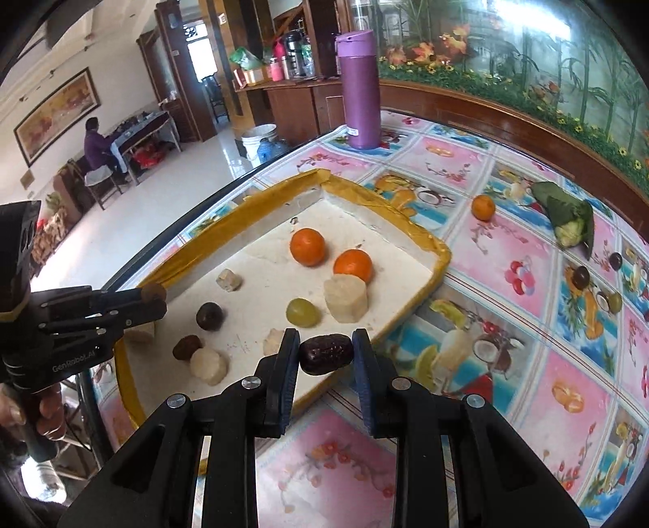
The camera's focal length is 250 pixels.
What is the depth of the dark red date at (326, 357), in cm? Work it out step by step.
Actual size ~ 1.9 cm
Opposite edges: (320, 335), (331, 372)
Size in the image = sqrt((331 - 320)**2 + (372 - 335)**2) = 39 px
Depth = focal length * actual size / size in the image = 250 * 1.9 / 39 = 12.2 cm
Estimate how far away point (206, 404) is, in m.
0.070
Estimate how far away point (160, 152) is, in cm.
296.9
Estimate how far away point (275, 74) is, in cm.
130.2
